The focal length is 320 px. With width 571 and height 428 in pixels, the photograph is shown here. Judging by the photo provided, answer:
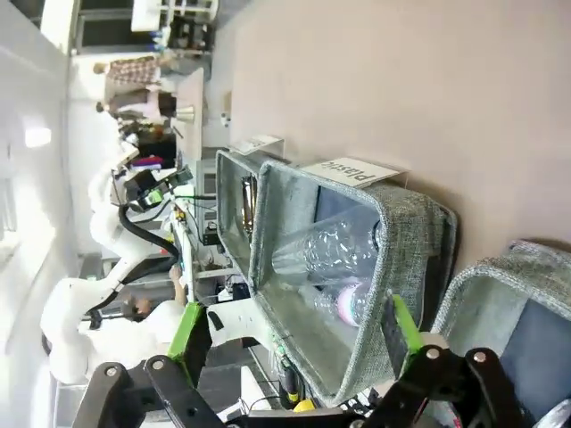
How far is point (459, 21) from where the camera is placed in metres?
0.235

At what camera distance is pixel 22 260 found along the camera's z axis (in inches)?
96.34

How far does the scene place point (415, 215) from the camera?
25.6 centimetres

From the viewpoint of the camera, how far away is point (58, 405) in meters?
2.286

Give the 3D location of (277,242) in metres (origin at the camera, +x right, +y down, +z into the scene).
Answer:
(-0.013, 0.036, 0.533)

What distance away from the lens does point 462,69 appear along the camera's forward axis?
0.248 m

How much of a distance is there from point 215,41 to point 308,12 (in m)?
4.578

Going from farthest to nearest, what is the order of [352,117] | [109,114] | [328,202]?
[109,114] > [328,202] > [352,117]

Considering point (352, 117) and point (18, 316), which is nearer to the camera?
point (352, 117)

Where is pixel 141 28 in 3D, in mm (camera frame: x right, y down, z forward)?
(-2148, -2869, 3879)

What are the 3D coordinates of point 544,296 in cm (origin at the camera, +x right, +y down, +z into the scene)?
(14.0, 4.1, 13.2)

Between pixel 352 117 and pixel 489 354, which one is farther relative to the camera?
pixel 352 117

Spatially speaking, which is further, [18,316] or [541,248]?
[18,316]

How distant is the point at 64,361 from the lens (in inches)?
25.23

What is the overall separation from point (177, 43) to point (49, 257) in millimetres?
3484

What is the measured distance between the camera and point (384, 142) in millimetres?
362

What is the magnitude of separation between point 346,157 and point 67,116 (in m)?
5.534

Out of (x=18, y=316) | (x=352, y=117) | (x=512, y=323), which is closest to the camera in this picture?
(x=512, y=323)

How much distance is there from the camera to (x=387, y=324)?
123 mm

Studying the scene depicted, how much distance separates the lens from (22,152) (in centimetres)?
262.3

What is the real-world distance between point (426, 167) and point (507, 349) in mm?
195

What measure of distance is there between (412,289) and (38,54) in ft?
15.325

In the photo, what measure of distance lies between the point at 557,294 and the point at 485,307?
10.7cm
